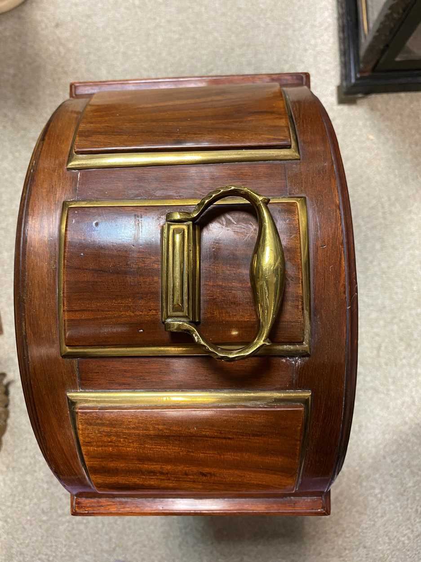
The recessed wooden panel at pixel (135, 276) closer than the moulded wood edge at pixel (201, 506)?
yes
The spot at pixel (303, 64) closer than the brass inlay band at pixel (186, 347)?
no
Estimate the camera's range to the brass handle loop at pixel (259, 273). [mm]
Around 348mm.
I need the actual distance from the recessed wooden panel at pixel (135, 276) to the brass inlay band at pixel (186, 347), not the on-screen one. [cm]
I'd say 5.5cm.
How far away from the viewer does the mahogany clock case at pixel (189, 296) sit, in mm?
Approximately 357mm.
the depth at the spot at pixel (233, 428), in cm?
Its depth is about 37.6cm.
